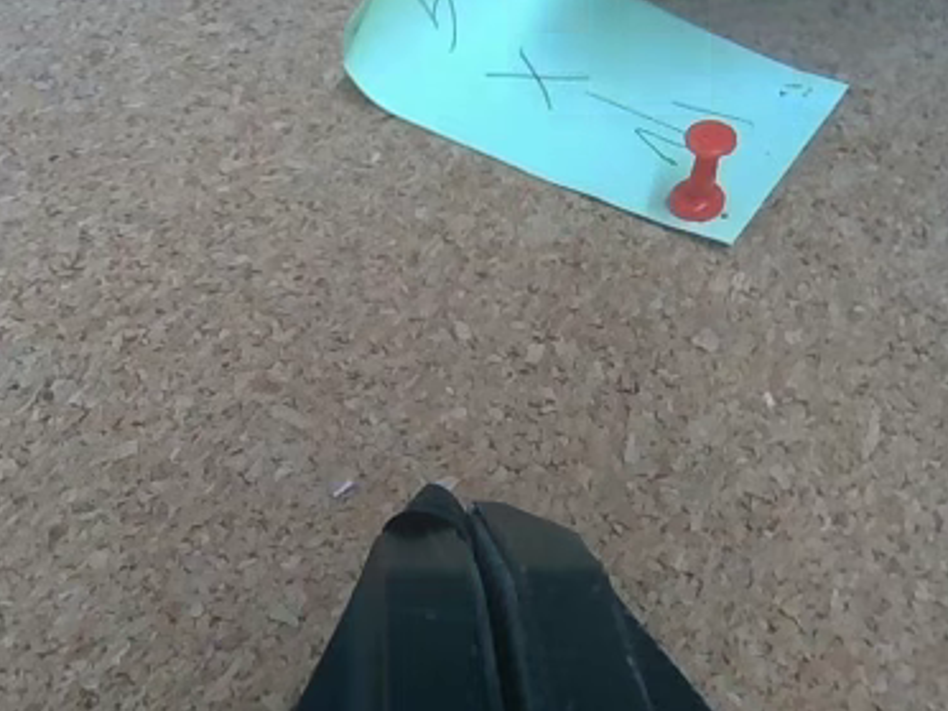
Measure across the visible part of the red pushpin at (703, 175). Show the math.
True size: about 1.4 cm
Edges: (691, 221), (718, 120)
Size in the image = sqrt((718 - 691)^2 + (221 - 120)^2) = 105 px
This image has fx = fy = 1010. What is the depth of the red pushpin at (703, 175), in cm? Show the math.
Depth = focal length * true size / size in the image = 1010 * 1.4 / 105 = 13.5 cm
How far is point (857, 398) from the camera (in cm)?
12.3
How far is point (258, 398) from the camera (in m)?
0.121
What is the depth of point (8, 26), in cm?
17.3
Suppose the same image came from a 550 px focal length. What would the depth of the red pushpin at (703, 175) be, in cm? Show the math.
Depth = focal length * true size / size in the image = 550 * 1.4 / 105 = 7.3 cm
